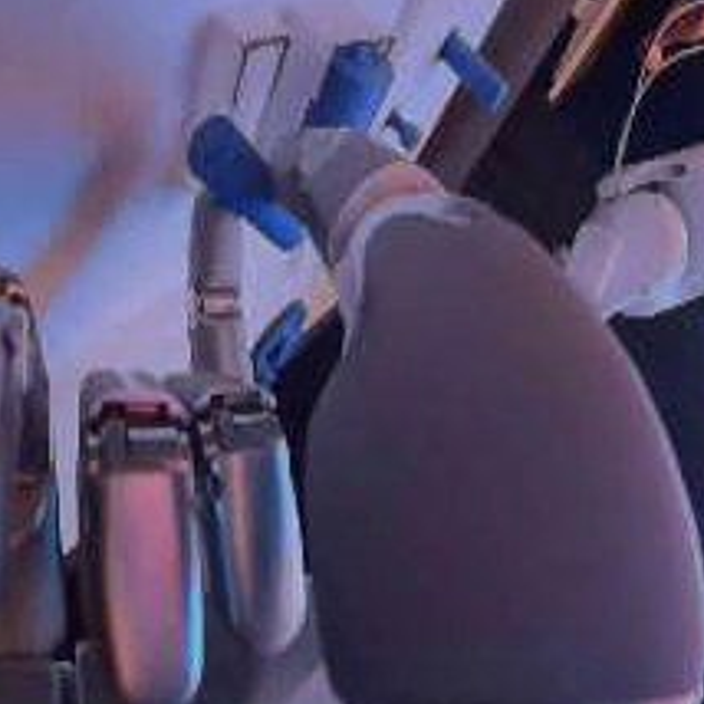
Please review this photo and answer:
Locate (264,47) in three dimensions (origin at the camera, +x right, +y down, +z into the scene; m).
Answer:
(-0.023, -0.069, 0.112)

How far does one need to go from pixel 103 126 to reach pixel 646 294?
16.49 inches

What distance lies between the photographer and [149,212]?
139 mm

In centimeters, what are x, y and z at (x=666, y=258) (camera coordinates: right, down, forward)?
(28.3, -6.3, 34.2)

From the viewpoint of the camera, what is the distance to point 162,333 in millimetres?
204

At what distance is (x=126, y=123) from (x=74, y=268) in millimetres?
44

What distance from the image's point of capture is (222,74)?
0.114 m

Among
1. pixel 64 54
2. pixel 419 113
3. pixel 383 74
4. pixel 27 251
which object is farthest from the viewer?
pixel 419 113

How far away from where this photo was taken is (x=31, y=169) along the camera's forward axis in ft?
0.289

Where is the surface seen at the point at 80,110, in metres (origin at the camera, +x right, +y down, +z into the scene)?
(-0.067, -0.049, 0.090)

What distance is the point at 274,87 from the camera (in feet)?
0.419

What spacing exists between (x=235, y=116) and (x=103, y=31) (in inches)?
1.87

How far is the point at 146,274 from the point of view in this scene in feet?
0.531

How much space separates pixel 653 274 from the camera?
1.135 ft

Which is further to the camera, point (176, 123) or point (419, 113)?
point (419, 113)

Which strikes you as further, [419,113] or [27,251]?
[419,113]

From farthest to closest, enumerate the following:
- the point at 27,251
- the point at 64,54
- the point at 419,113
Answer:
the point at 419,113 → the point at 27,251 → the point at 64,54

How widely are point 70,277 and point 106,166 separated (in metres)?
0.036

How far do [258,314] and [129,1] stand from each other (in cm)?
23.3

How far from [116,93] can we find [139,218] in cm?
4.6

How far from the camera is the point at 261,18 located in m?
0.116

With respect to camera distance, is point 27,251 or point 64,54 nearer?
point 64,54

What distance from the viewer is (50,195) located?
0.099 meters
